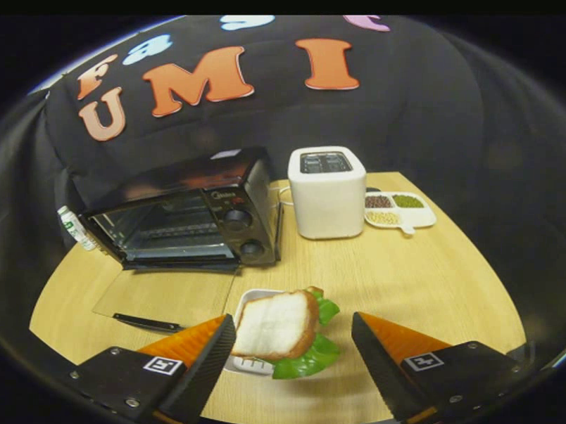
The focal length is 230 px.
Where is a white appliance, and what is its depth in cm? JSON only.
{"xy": [325, 171], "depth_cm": 35.8}
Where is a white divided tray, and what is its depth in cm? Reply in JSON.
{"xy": [413, 217], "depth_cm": 41.7}
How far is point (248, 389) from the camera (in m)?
0.217
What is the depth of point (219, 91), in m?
0.578
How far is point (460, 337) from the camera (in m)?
0.215
